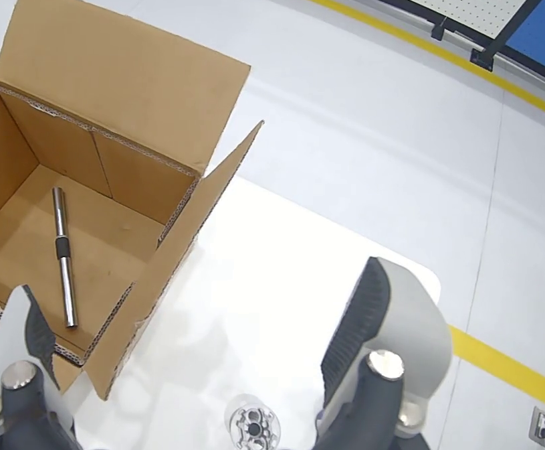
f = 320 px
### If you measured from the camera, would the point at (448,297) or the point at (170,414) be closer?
The point at (170,414).

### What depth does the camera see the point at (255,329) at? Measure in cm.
45.3 centimetres.

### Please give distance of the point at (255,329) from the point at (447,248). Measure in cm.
120.6 centimetres.

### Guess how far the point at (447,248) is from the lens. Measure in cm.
142.2 centimetres.

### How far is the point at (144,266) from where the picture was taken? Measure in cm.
43.7 centimetres.

